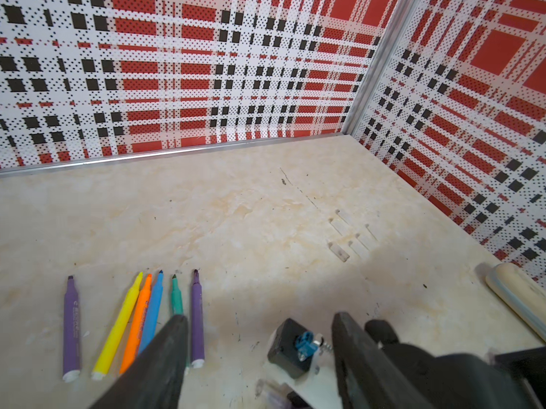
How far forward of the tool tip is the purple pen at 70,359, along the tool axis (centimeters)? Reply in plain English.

To be level with the purple pen at 70,359, the gripper must still advance 10.0 cm.

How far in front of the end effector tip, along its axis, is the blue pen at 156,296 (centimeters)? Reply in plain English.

In the pointing direction, the distance still to close between the jaws and the blue pen at 156,296 is 17.6 cm.

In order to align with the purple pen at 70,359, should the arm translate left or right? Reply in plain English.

In this image, the purple pen at 70,359 sits on the gripper's left.

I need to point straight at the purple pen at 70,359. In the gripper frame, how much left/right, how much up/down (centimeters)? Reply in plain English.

To line the gripper up with the purple pen at 70,359 in its own frame, it should move 20.8 cm left and 19.3 cm down.

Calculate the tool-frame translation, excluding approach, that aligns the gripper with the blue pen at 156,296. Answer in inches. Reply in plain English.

In the gripper's own frame, pointing the fingers straight at the blue pen at 156,296 calls for a shift of 5.5 in left and 7.5 in down.

